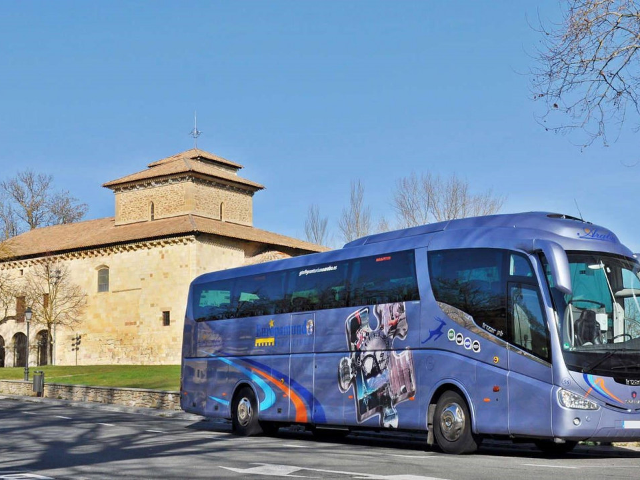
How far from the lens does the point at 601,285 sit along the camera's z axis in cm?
1222

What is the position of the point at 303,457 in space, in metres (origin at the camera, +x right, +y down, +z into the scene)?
(-0.24, 3.15, 12.30)

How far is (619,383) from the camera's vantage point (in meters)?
11.8

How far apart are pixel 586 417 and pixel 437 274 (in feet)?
11.2

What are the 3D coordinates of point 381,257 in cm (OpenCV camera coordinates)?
(109, 32, 1516)

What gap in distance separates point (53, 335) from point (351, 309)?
49295mm

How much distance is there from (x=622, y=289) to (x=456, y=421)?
320 centimetres

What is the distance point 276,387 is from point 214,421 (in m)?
7.51

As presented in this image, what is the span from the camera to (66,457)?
497 inches

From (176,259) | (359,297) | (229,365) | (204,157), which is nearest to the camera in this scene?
(359,297)

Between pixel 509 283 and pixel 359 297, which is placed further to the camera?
pixel 359 297

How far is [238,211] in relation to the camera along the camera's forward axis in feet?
208

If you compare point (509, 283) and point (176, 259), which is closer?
point (509, 283)

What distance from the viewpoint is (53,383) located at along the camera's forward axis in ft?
114

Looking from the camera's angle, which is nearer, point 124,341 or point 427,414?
point 427,414

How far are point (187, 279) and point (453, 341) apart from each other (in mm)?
41492

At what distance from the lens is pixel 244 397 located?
18.6m

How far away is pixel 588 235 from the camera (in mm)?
12734

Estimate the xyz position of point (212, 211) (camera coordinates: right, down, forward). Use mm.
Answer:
(-7744, -2039, 61355)

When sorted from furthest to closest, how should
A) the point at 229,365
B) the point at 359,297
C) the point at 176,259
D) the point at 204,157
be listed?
the point at 204,157 > the point at 176,259 > the point at 229,365 > the point at 359,297

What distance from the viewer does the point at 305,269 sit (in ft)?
56.0

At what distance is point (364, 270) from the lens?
15.5m

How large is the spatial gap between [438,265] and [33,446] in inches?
297
